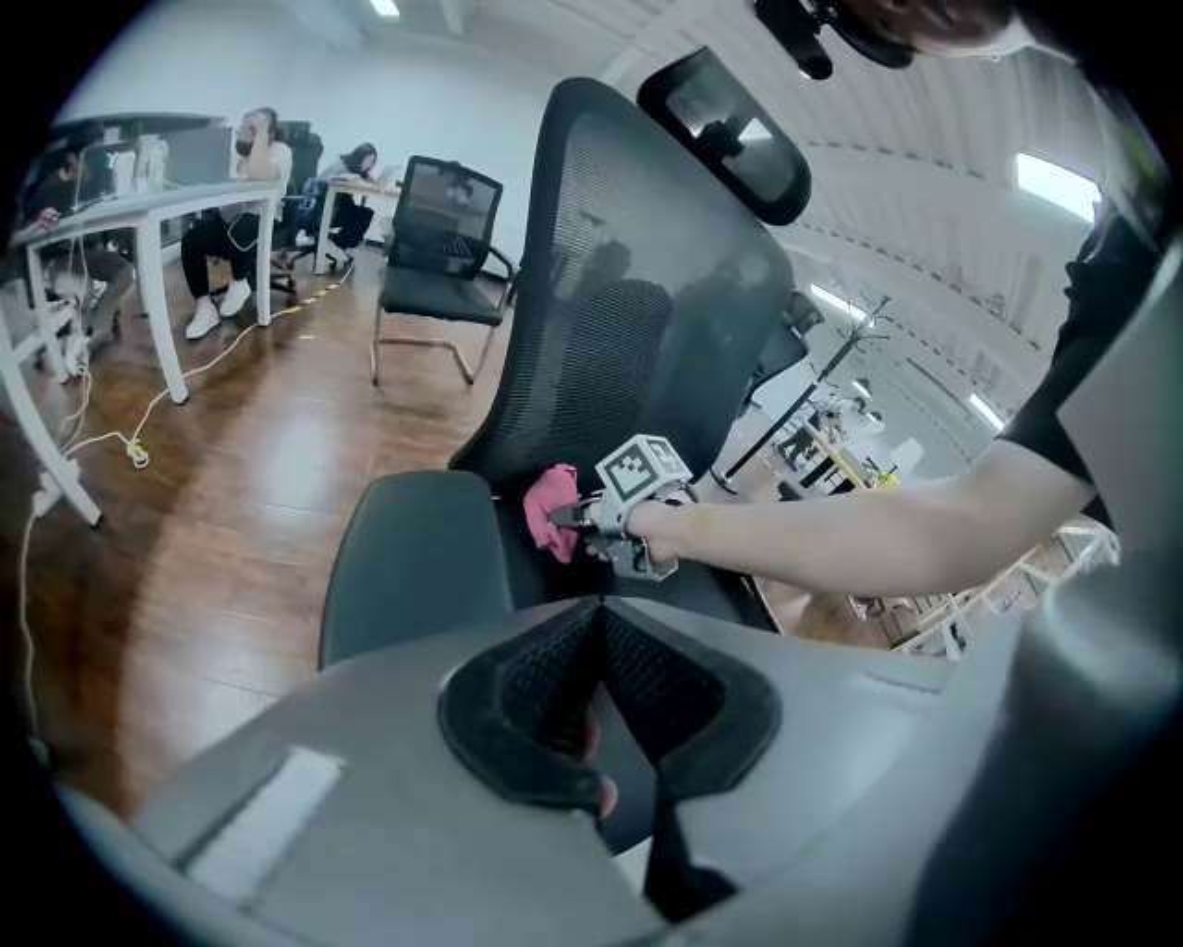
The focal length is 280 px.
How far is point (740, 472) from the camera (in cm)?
215.1
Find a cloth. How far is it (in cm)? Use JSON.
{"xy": [548, 504], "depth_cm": 38.5}
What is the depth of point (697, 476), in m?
0.525
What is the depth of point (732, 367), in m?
0.418
